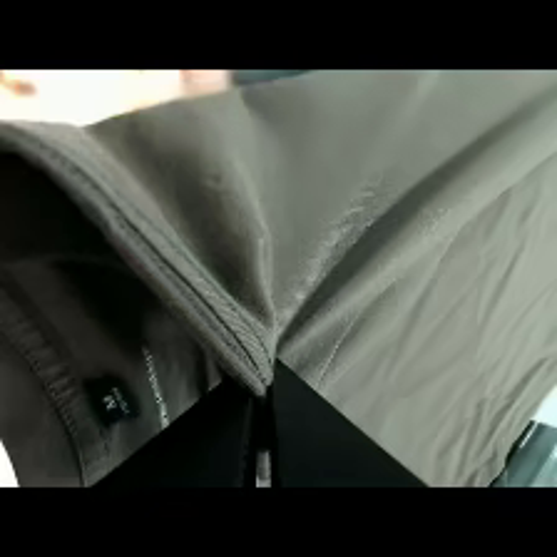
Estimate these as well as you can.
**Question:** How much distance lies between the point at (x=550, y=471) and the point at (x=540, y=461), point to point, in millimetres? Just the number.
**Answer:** 14

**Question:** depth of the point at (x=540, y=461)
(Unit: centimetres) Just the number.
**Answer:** 63

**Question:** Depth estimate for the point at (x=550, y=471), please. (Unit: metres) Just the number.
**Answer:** 0.63

